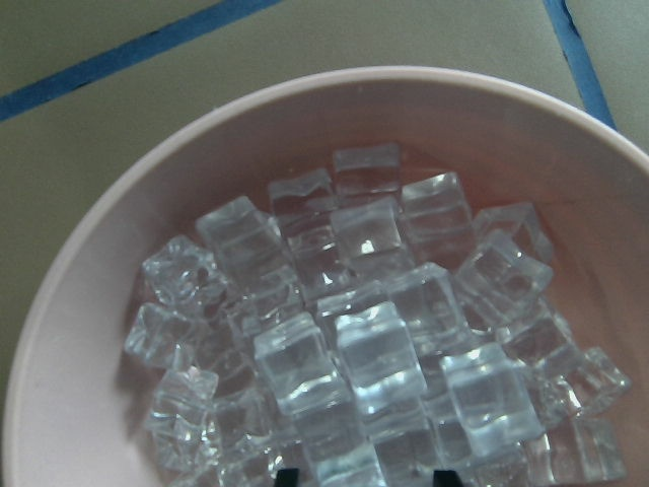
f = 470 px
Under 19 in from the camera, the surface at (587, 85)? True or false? True
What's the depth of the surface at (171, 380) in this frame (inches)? Somewhere near 6.4 in.
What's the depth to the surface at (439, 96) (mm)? Maybe 124 mm.
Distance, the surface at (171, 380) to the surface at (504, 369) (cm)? Straight line: 11.4 cm.
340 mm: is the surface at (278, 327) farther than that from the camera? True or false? False
